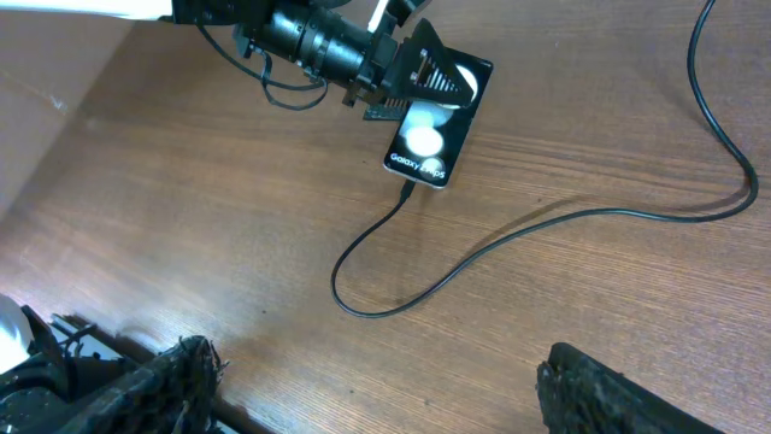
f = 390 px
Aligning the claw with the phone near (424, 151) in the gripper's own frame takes 44 millimetres right and 43 millimetres down.
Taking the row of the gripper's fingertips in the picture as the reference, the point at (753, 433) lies below it.
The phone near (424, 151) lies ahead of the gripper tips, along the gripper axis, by 347 millimetres.
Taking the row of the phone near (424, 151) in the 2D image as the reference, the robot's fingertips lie below it.
